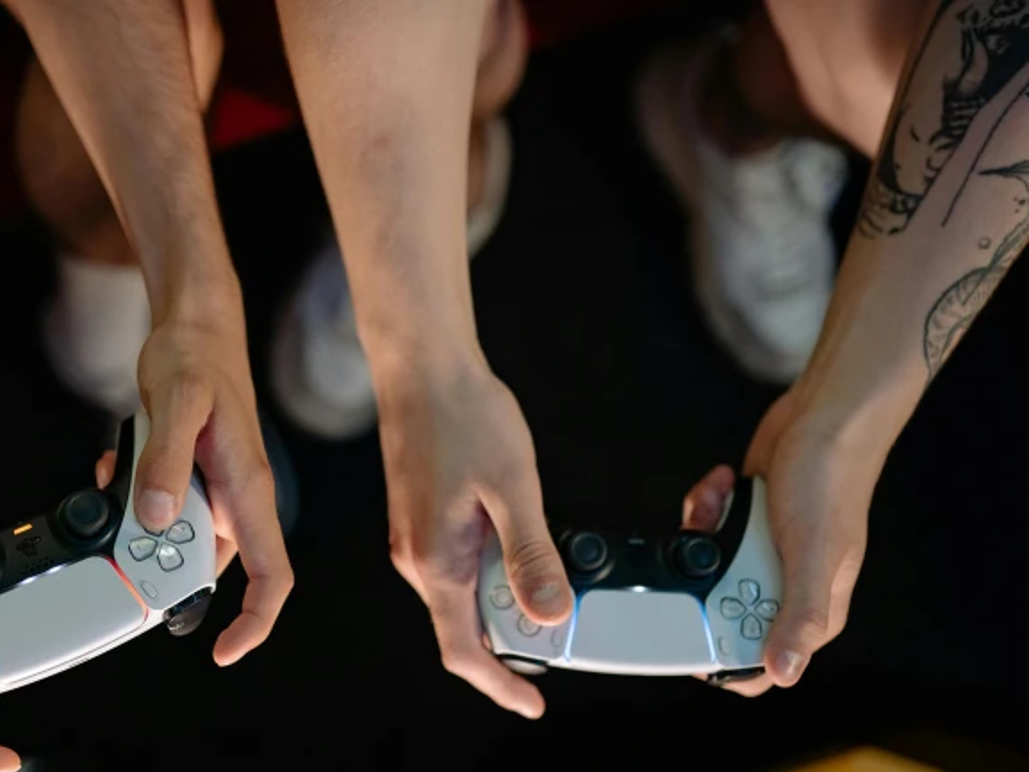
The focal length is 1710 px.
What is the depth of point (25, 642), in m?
0.72
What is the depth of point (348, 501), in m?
0.99
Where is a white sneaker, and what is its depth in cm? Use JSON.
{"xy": [746, 221], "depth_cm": 101.1}
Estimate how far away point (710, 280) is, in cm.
102.7
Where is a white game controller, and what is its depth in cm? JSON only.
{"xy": [43, 589], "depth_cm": 72.2}
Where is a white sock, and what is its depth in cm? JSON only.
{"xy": [98, 330], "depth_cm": 96.0}
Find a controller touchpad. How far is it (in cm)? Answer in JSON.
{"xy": [59, 619], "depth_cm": 71.8}
